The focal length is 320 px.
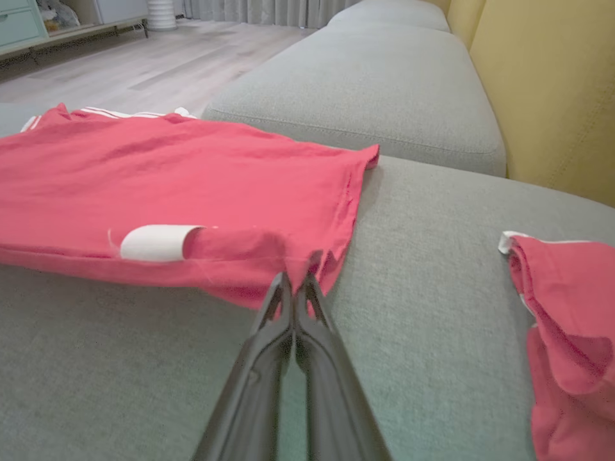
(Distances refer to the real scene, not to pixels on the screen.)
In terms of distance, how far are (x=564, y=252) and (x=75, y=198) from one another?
349mm

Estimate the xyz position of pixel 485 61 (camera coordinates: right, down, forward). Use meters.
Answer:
(0.488, -0.466, 0.917)

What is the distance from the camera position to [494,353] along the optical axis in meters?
0.18

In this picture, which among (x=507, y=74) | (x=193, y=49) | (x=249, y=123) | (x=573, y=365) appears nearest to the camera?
(x=573, y=365)

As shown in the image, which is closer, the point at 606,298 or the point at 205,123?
the point at 606,298

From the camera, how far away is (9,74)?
179.9 cm

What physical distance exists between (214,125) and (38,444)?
32.2 centimetres

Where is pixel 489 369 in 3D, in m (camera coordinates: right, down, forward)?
(0.101, 0.077, 0.173)

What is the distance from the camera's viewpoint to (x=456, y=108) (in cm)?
58.1

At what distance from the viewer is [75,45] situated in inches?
94.06

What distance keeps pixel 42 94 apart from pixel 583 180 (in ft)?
7.00

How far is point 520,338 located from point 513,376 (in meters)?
0.03

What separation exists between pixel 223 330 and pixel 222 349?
0.038ft

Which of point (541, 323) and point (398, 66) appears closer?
point (541, 323)

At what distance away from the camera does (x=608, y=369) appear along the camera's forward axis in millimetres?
131

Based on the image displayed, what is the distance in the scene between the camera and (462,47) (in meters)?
1.05

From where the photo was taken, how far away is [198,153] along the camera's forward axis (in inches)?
12.18

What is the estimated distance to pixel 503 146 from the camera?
53.5 cm

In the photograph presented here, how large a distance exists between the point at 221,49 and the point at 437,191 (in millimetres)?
2540

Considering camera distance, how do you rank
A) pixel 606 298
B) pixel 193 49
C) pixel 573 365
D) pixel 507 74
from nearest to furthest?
pixel 573 365, pixel 606 298, pixel 507 74, pixel 193 49

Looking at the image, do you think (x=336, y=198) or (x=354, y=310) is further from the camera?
(x=336, y=198)

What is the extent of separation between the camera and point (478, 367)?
0.17 meters

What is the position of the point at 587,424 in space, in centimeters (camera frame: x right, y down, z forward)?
(12.6, 8.7, 13.5)
